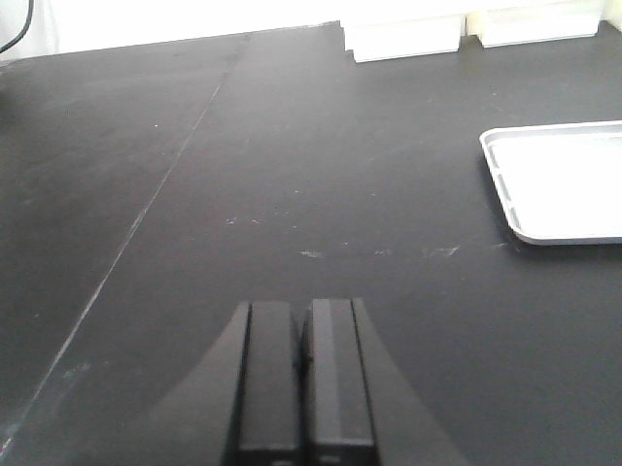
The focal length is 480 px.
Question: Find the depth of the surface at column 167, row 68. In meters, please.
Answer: 0.707 m

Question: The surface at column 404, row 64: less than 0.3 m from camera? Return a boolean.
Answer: false

